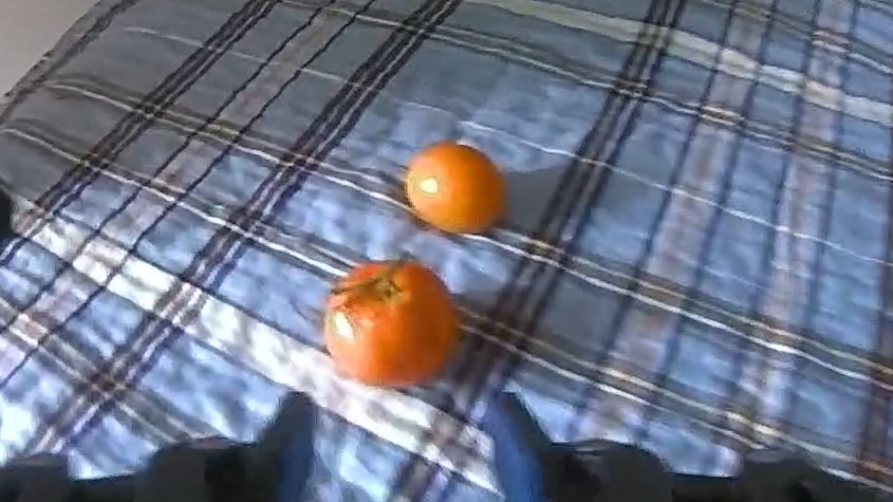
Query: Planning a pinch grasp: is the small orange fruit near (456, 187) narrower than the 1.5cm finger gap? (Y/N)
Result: N
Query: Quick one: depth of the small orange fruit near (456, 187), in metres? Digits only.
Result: 0.261
